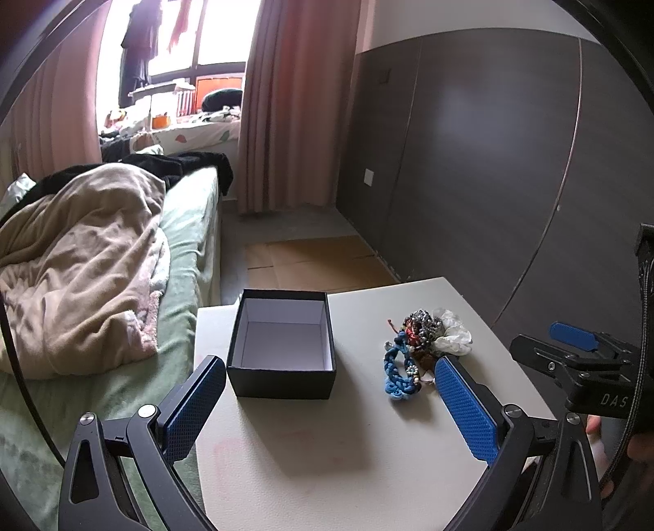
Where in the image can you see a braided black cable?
(645, 320)

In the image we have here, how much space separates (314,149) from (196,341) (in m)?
1.482

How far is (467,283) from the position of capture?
78.8 centimetres

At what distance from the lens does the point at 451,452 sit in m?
0.206

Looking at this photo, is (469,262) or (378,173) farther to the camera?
(378,173)

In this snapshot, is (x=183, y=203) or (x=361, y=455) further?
(x=183, y=203)

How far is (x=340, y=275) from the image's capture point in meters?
1.182

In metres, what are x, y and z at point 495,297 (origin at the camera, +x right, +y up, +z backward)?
(0.531, -0.044, -0.674)

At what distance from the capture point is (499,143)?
21.56 inches

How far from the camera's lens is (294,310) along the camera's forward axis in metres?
0.319

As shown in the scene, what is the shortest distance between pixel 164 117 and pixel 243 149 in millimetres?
794

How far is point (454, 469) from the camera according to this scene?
0.621 feet

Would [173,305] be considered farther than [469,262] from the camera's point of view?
No

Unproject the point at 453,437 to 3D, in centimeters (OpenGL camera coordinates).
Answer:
(14.2, -17.5, -22.1)

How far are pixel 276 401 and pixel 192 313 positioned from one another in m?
0.211

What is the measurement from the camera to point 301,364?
287 mm

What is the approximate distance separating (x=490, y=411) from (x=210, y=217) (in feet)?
2.744

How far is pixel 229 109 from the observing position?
1.229 meters
